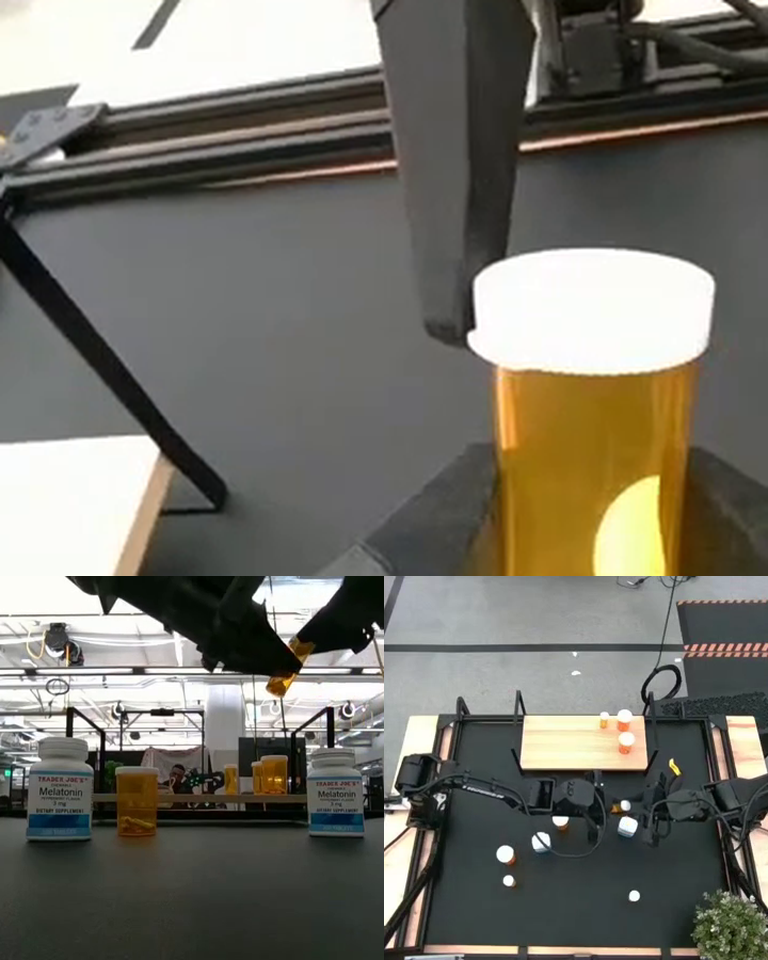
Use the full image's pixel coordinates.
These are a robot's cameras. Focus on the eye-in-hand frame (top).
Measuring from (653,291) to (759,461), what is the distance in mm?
222

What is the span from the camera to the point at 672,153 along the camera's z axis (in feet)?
1.306

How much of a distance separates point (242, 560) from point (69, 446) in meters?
0.077

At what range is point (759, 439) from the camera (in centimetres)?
27.6

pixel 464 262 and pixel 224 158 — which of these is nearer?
pixel 464 262

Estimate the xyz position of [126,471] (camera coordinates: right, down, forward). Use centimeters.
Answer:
(-9.1, 6.7, 30.0)

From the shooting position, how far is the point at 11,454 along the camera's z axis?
32.4 centimetres

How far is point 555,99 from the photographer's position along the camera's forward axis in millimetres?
430

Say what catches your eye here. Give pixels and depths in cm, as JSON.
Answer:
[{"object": "translucent orange cylindrical bottle", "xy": [594, 518], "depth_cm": 8.6}]

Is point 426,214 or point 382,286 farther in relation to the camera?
point 382,286

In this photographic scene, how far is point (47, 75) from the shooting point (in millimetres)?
2861

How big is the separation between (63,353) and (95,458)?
13.6 centimetres

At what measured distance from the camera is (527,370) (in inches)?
3.32

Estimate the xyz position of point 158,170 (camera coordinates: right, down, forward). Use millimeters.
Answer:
(-129, -67, 502)

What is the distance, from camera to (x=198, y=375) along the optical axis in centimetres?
39.1

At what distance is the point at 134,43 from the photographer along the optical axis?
2.845 meters

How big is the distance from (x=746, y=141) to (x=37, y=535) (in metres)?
0.356

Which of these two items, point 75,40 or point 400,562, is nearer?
point 400,562
